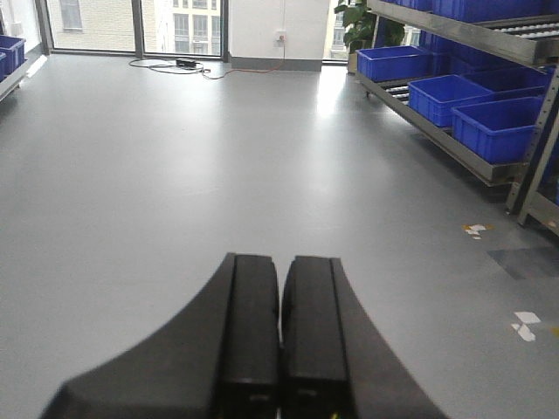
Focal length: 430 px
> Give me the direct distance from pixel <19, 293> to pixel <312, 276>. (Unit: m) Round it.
around 1.5 m
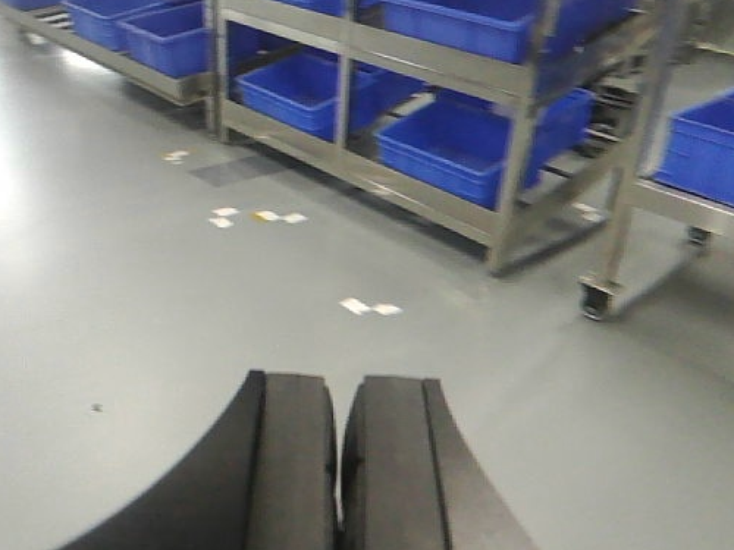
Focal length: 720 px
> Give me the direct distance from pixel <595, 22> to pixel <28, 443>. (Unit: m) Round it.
around 1.7 m
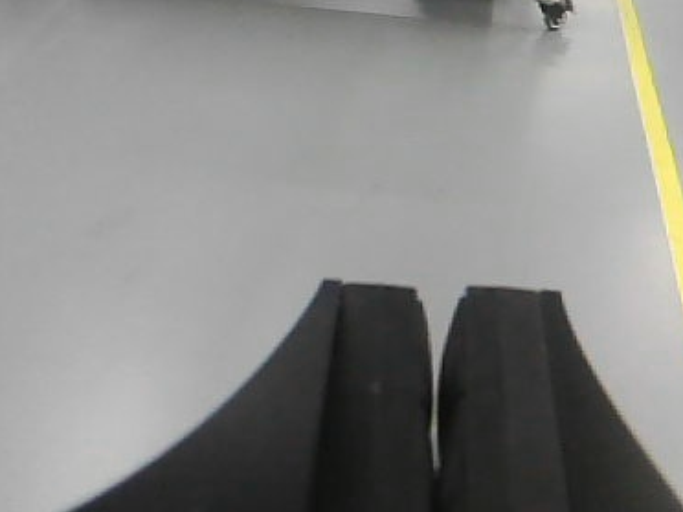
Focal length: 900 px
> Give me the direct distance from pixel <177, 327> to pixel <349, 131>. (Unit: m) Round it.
around 0.7 m
